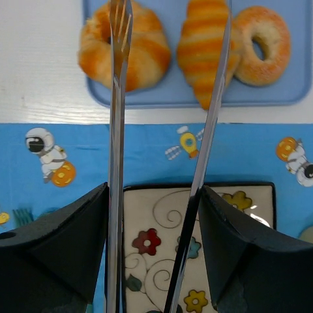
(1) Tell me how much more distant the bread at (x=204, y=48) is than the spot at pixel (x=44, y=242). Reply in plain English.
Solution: Looks like 8.4in.
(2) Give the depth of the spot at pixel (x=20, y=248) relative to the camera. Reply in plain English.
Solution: Its depth is about 2.3in.
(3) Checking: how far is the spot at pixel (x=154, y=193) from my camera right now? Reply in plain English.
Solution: Roughly 13.3in.
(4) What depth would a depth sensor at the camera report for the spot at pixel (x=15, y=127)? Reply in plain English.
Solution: It's about 13.2in away.
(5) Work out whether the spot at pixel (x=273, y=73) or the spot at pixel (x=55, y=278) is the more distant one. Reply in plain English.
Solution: I'd go with the spot at pixel (x=273, y=73).
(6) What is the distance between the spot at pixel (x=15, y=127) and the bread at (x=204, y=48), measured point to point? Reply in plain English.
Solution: My estimate is 10.1in.
